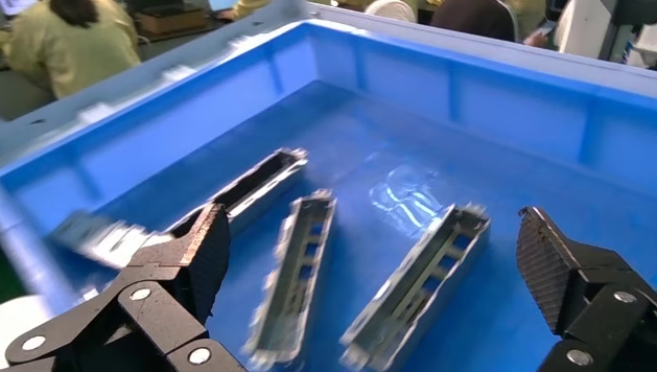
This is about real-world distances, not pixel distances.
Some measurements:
The direct distance between the spot at <639, 117> and the spot at <268, 226> works out to twenty-nine centimetres.
Measured from the camera, the spot at <238, 92> sits behind the spot at <639, 117> by eighteen centimetres.
Between the spot at <440, 62> and the spot at <591, 124>, the distance is fourteen centimetres.
In this image, the depth of the spot at <268, 226> is roughly thirty-seven centimetres.
Looking through the camera, the spot at <591, 124> is about thirty-five centimetres away.
